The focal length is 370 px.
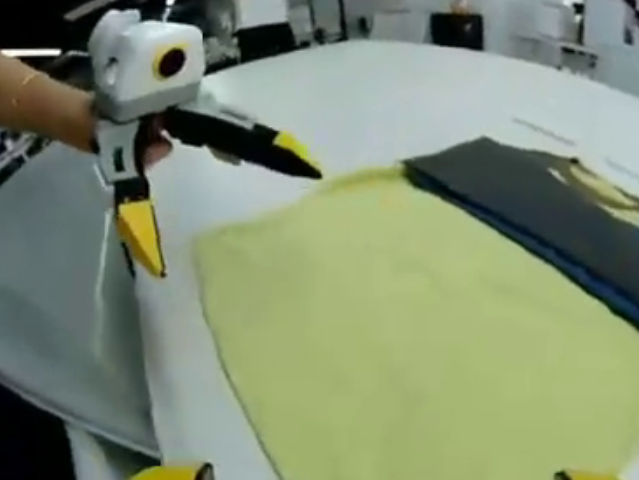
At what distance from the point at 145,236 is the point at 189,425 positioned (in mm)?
119

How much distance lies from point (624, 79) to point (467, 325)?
109.2 cm

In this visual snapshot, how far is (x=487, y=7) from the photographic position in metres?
2.254

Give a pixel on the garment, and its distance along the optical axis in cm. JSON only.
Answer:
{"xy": [575, 229], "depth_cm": 26.7}

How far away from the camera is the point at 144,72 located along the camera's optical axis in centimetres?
21.7

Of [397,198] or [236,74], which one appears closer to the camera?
[397,198]

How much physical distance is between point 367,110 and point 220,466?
0.579m

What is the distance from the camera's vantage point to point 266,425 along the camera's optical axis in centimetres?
19.4

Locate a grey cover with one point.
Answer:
(25, 306)

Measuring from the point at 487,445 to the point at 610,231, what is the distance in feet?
0.779

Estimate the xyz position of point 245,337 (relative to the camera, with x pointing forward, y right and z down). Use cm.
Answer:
(25.1, -5.3, 6.7)

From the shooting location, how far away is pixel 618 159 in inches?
14.73

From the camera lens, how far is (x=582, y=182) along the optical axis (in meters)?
0.329

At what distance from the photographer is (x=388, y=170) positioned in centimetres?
38.9

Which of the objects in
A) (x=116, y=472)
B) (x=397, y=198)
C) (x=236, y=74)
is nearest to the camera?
(x=116, y=472)

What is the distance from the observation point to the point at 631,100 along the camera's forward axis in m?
0.614

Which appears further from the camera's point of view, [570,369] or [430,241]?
[430,241]

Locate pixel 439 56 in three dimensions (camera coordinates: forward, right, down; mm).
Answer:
(1037, 352, -599)

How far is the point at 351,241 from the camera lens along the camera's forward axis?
1.009 feet
